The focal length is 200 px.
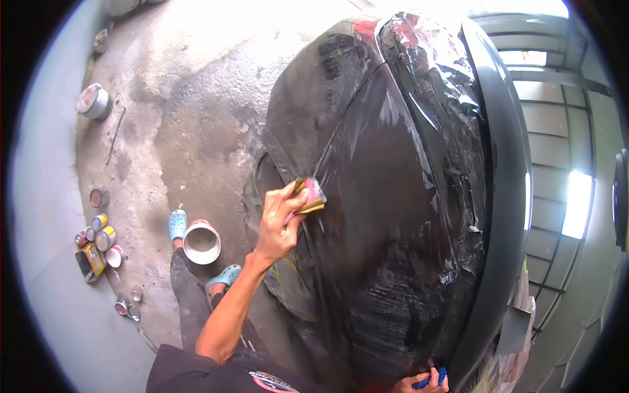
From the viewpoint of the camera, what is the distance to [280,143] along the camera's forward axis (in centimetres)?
47.9

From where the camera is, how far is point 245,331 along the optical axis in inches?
26.11

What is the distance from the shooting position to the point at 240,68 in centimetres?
93.1

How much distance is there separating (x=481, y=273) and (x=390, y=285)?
0.151 metres

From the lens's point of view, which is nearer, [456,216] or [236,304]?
[456,216]

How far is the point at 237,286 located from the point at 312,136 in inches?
12.40

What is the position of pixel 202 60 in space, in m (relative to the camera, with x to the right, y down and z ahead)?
(-0.653, -0.780, 0.777)

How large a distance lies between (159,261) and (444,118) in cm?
131.9

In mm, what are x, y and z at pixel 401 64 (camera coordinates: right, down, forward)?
(121, -203, 231)

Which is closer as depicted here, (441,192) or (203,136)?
(441,192)

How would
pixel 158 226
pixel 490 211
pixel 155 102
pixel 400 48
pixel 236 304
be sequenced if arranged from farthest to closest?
pixel 158 226 → pixel 155 102 → pixel 236 304 → pixel 400 48 → pixel 490 211

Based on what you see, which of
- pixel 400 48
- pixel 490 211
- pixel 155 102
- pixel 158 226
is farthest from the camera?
pixel 158 226

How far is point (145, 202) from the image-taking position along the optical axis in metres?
0.763

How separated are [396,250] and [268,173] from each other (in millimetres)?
513

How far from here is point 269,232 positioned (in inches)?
13.48

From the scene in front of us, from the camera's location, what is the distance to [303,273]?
55.2 centimetres

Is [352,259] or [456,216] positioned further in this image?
[352,259]

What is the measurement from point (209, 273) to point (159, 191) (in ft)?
1.759

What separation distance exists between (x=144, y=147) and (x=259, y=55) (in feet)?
2.799

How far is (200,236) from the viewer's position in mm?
938

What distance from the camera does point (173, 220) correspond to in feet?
2.714

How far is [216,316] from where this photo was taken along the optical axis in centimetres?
29.6

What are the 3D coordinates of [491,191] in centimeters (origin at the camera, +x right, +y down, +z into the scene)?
(23.4, -1.2, 20.2)
